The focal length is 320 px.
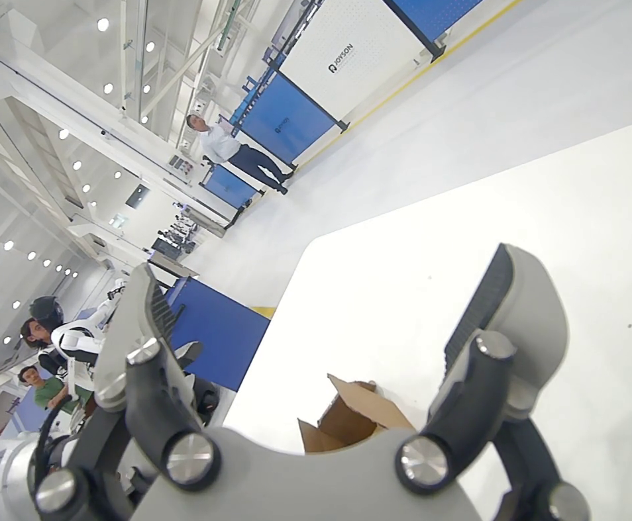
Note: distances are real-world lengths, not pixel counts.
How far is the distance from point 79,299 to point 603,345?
7.190 m

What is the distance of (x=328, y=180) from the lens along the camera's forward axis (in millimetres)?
3461

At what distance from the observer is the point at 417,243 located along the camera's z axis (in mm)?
584

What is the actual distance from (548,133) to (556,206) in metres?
1.322

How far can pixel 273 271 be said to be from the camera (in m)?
3.226

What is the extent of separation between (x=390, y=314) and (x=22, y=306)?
24.733 ft

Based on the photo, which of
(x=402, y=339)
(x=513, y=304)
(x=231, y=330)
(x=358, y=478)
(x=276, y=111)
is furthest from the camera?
(x=276, y=111)

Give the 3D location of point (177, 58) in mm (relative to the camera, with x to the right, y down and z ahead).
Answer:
(-2457, -3638, 5381)

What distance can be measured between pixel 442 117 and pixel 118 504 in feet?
8.526

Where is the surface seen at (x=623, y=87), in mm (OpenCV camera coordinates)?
(1203, -674, 1195)

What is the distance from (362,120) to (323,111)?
1.777 feet

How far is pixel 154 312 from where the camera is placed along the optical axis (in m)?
0.096

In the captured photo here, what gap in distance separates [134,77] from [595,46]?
651.4 cm

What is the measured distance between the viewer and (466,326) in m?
0.089

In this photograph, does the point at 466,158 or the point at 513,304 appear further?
the point at 466,158

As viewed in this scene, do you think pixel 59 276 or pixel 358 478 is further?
pixel 59 276

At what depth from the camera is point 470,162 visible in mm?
1716

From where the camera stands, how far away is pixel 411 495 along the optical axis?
0.056 m

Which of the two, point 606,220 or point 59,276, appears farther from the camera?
point 59,276

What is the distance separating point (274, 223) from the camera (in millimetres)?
4206

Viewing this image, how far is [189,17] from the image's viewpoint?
15.418ft

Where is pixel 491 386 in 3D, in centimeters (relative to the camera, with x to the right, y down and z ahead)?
(3.6, 2.5, 6.6)

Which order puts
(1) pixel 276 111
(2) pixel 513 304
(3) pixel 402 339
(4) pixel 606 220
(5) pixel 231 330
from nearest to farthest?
(2) pixel 513 304 < (4) pixel 606 220 < (3) pixel 402 339 < (5) pixel 231 330 < (1) pixel 276 111
